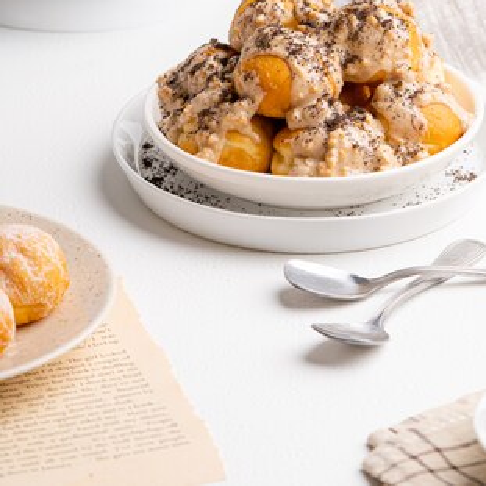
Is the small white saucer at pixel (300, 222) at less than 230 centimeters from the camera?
yes
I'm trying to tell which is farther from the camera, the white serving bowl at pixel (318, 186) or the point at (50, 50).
point at (50, 50)
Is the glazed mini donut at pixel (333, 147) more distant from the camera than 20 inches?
yes
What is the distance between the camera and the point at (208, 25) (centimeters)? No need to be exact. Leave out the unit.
135
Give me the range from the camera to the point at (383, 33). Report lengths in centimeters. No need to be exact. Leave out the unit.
108
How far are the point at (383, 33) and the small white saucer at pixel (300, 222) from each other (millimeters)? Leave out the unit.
94
